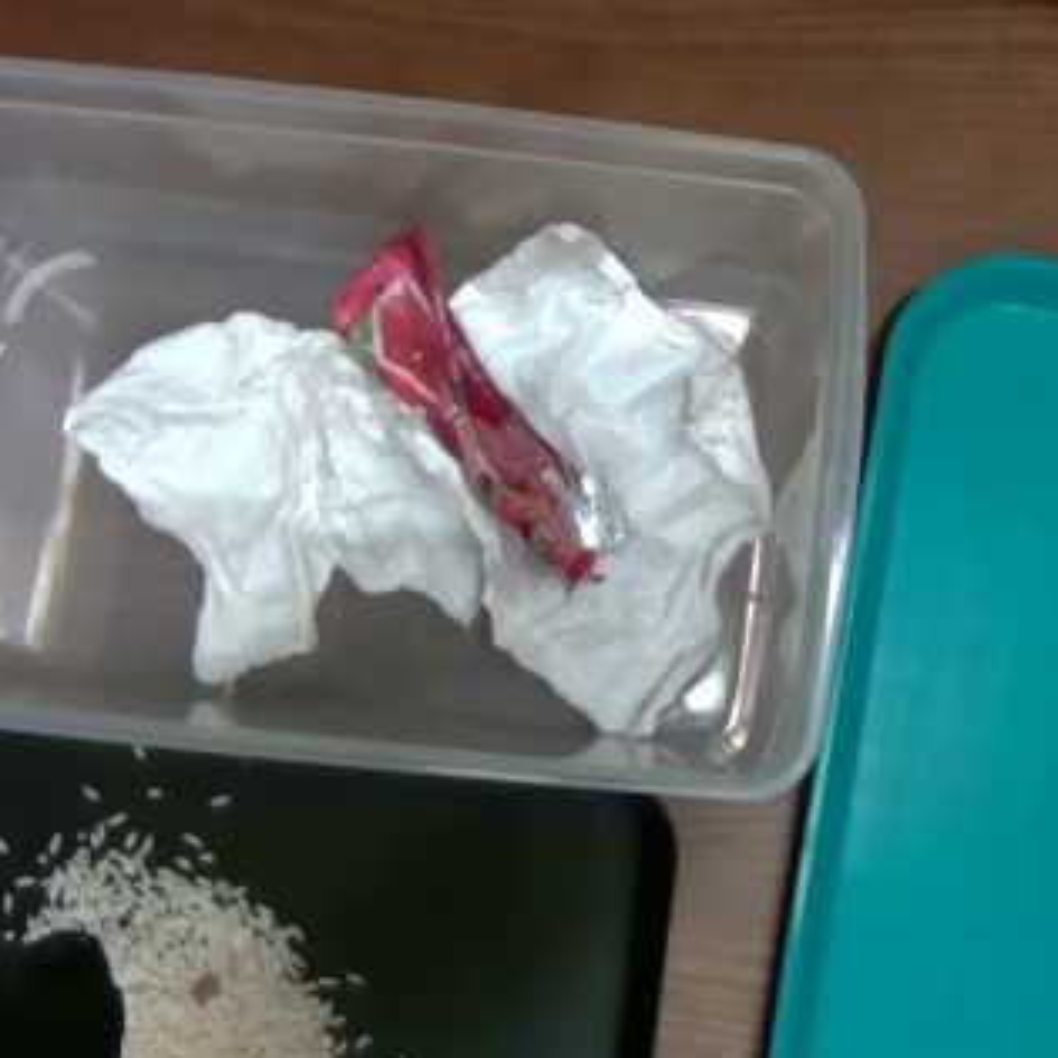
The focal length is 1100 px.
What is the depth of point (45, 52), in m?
0.42
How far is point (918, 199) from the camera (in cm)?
42.0
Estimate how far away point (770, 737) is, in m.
0.38
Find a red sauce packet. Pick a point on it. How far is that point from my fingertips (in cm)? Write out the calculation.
Where the fingertips would meet: at (634, 995), depth: about 9.5 cm
Red sauce packet: at (398, 330), depth: about 36.3 cm
Forward = object depth - fingertip depth = 36.3 - 9.5 = 26.8 cm
Right of the fingertips: about -8.1 cm
Down from the fingertips: about -12.6 cm
Straight-line distance = sqrt(forward^2 + right^2 + down^2) = sqrt(26.8^2 + (-8.1)^2 + (-12.6)^2) = 30.7 cm
